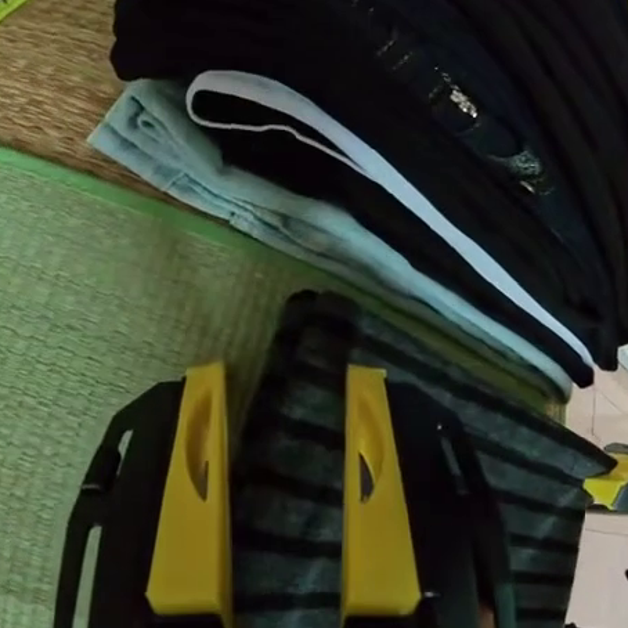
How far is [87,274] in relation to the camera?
0.544 ft

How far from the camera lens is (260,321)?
198 millimetres

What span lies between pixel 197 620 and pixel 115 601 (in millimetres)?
16

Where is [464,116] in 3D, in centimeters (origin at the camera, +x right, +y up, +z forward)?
(5.8, 7.8, 13.8)

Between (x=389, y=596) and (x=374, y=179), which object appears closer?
(x=389, y=596)

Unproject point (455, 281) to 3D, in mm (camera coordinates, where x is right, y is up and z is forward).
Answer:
(81, 20, 218)

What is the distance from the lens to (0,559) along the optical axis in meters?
0.11

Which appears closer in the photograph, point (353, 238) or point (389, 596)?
point (389, 596)

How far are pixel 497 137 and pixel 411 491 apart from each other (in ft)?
0.46

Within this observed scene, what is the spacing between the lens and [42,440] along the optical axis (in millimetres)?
137

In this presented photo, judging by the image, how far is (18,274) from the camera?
0.15 meters

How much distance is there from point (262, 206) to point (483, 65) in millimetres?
117

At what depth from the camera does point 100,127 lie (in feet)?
0.54

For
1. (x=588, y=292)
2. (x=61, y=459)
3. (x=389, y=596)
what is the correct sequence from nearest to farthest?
(x=389, y=596), (x=61, y=459), (x=588, y=292)

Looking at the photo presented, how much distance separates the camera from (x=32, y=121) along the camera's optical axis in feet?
0.57

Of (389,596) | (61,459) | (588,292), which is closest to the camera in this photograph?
(389,596)

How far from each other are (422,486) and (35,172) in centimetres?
22.0

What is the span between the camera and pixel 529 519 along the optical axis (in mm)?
223

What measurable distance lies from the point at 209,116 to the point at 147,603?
0.17m

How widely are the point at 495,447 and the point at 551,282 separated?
0.10m

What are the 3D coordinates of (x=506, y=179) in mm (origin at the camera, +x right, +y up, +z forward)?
(83, 60, 155)

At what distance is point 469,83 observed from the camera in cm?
13.0
